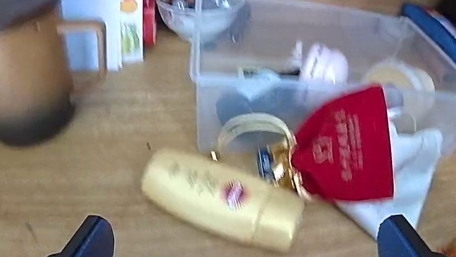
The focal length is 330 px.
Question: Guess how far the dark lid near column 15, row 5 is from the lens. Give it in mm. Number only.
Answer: 175

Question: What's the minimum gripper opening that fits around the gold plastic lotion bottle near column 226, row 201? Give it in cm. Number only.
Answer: 4.5

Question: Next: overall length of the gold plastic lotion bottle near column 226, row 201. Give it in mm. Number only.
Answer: 103

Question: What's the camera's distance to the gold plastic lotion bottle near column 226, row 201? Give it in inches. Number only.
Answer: 7.8

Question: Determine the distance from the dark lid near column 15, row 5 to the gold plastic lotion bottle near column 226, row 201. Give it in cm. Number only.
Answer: 19.7

